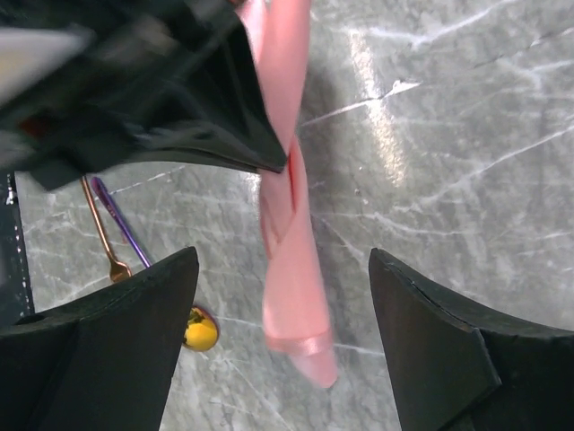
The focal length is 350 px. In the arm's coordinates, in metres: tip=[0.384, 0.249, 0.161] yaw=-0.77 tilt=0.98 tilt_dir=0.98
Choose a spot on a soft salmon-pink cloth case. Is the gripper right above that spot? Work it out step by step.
Soft salmon-pink cloth case: at (296, 310)
Spot straight below the gripper: (301, 254)
Error right in the picture ≈ -0.002 m
Error up in the picture ≈ -0.028 m
Picture right, in the arm's axes = (cos(yaw), sin(yaw)) = (cos(-0.77), sin(-0.77)) = (0.718, -0.696)
Picture up, in the arm's axes = (-sin(yaw), cos(yaw)) = (0.696, 0.718)
Move = error right * picture right + error up * picture up = -0.002 * (0.718, -0.696) + (-0.028) * (0.696, 0.718) = (-0.021, -0.019) m
Target = tip + move = (0.384, 0.249) + (-0.021, -0.019) = (0.363, 0.230) m
Length of the move = sqrt((-0.021)^2 + (-0.019)^2) = 0.028 m
Lined up (within 0.02 m)? 0.028 >= 0.02, so no
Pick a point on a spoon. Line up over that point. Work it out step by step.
Spoon: at (117, 268)
Spot straight below the gripper: (301, 254)
Error right in the picture ≈ -0.215 m
Error up in the picture ≈ -0.021 m
Picture right, in the arm's axes = (cos(yaw), sin(yaw)) = (cos(-0.77), sin(-0.77)) = (0.718, -0.696)
Picture up, in the arm's axes = (-sin(yaw), cos(yaw)) = (0.696, 0.718)
Move = error right * picture right + error up * picture up = -0.215 * (0.718, -0.696) + (-0.021) * (0.696, 0.718) = (-0.169, 0.135) m
Target = tip + move = (0.384, 0.249) + (-0.169, 0.135) = (0.215, 0.384) m
Length of the move = sqrt((-0.169)^2 + 0.135^2) = 0.216 m
Lined up to begin with (within 0.02 m)? 0.216 >= 0.02, so no
